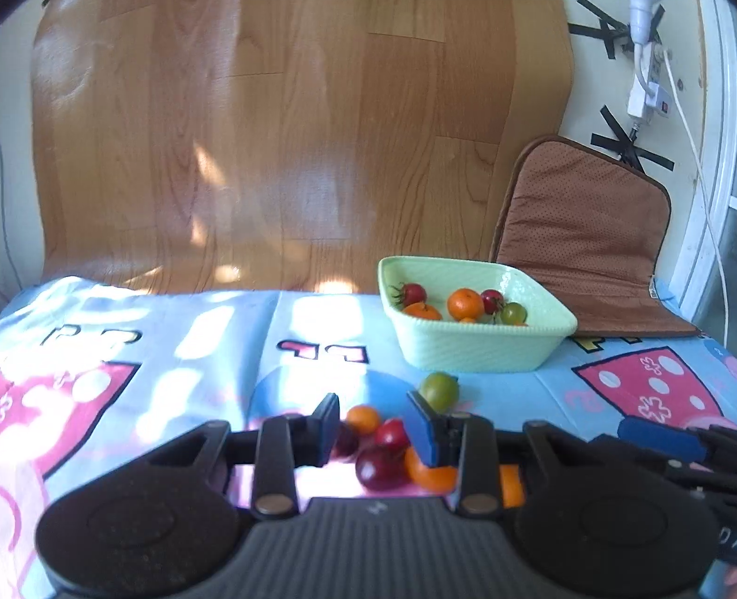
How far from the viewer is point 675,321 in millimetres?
389

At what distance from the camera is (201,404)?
0.728 feet

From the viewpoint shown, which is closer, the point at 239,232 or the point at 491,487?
the point at 491,487

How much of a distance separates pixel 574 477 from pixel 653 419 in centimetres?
27.4

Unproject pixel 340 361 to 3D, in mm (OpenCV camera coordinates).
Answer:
(-23, 52, 289)

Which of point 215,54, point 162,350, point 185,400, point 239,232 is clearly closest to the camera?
point 185,400

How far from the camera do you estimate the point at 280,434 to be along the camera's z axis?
88 mm

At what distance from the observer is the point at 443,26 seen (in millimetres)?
307

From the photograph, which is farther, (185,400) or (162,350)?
(162,350)

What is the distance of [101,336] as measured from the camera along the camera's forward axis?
282 millimetres

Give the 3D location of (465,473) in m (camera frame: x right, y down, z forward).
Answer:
(0.021, 0.038, 0.068)

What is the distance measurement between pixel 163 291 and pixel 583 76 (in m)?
0.649

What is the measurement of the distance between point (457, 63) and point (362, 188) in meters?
0.196

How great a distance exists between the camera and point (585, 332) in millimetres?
344

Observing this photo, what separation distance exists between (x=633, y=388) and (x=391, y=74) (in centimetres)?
41.9

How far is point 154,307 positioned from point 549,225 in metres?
0.523

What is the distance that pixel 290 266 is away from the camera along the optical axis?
17.30 inches

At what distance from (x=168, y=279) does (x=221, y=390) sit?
24.3 cm

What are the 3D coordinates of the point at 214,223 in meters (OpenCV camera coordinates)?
(-0.198, -0.099, 0.412)

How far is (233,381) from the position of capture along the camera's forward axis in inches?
9.72

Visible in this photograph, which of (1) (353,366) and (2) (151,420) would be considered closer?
(2) (151,420)

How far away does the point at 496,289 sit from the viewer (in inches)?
15.87

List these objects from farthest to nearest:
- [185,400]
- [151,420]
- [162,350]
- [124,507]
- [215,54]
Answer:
[215,54]
[162,350]
[185,400]
[151,420]
[124,507]
